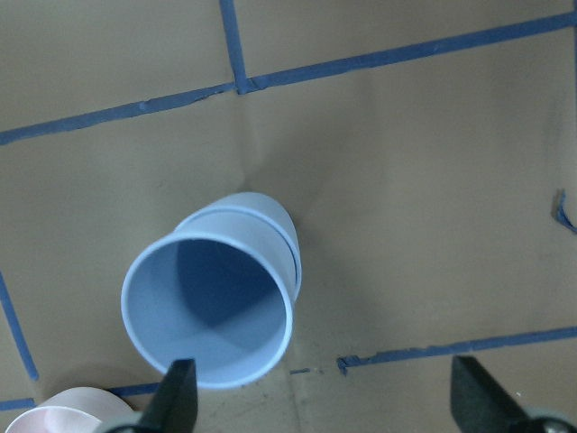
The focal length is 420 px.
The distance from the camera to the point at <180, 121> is 318 mm.
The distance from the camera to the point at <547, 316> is 333 mm.
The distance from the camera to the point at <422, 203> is 320 mm.
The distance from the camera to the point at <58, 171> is 334 mm.
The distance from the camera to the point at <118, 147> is 326 mm.
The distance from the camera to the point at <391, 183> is 318 mm.
